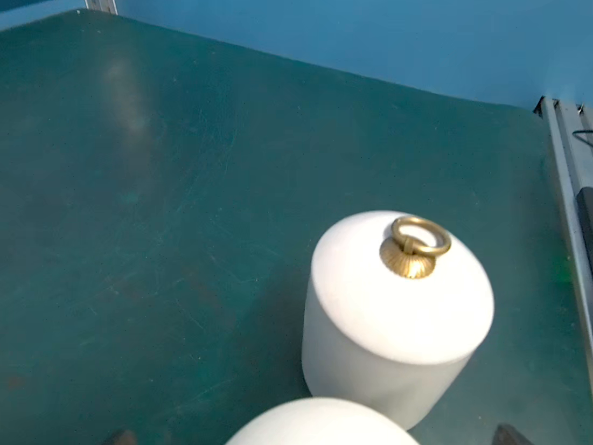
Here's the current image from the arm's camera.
Measured along the approach axis, the fingertips are short of the white canister seen at x=399, y=304 by 4 centimeters.
For alignment with the white canister seen at x=399, y=304, the direction of travel is right.
